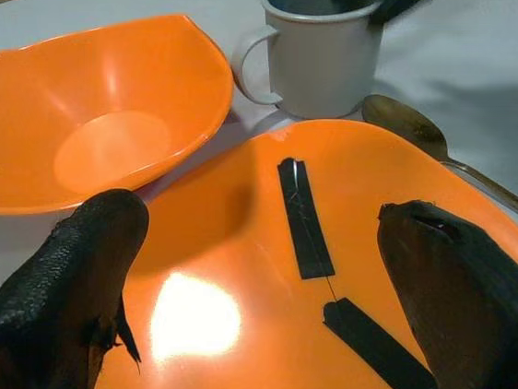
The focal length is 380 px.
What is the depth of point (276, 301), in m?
0.186
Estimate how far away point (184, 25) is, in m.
0.286
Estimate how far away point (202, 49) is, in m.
0.268
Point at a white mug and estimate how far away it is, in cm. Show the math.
Location: (323, 43)
Endpoints: (256, 29), (377, 51)
Span in pixels = sqrt((377 - 256)**2 + (51 - 29)**2) = 123 px
True span ~ 8.0 cm
Distance = focal length * true span / span in pixels = 380 * 8.0 / 123 = 24.7 cm
